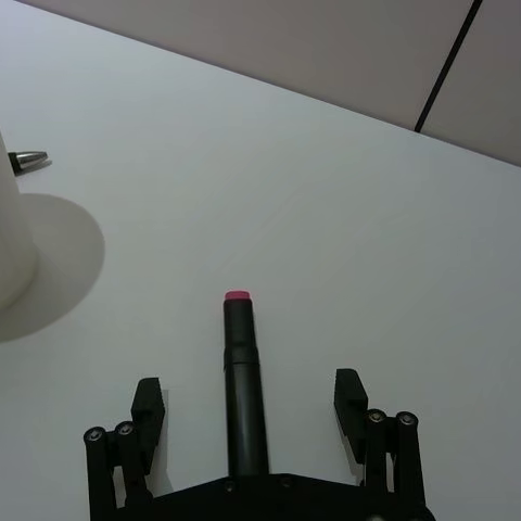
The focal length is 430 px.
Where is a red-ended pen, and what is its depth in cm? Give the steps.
Pixel: (246, 439)
Endpoints: (225, 384), (261, 381)
Size in the image = sqrt((261 - 225)^2 + (384 - 381)^2) = 36 px
Actual size: about 1.5 cm
Depth = focal length * actual size / size in the image = 430 * 1.5 / 36 = 17.9 cm
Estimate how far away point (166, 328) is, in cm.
20.2
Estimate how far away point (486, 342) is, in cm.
21.1
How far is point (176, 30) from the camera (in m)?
0.339
